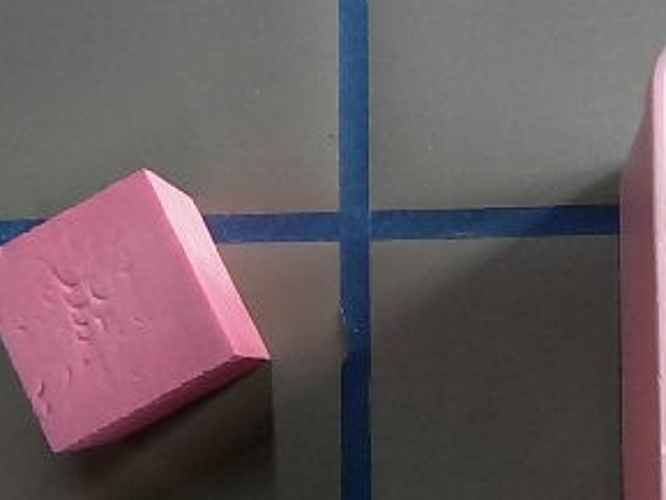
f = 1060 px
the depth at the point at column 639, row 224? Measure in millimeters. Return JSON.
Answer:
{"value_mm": 289}
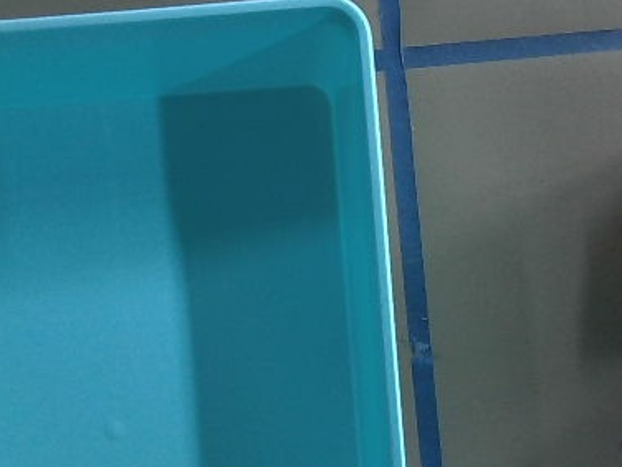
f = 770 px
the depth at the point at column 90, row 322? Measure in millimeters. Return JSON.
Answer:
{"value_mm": 361}
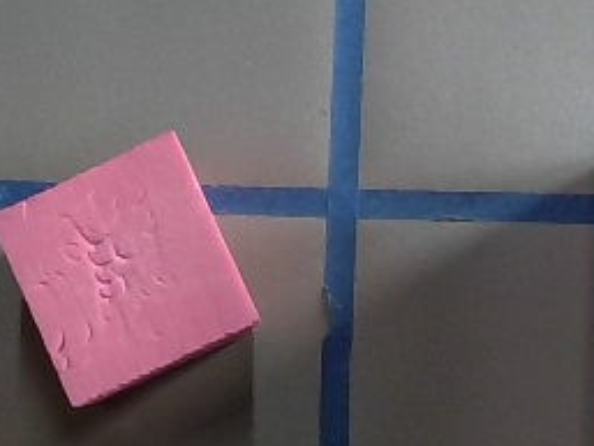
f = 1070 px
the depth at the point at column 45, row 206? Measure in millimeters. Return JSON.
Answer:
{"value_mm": 308}
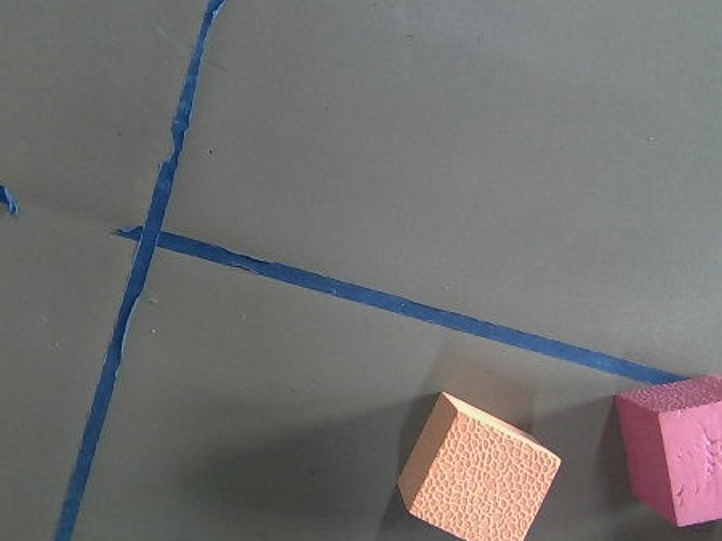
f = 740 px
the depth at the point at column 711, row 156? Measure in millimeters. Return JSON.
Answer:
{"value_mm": 449}
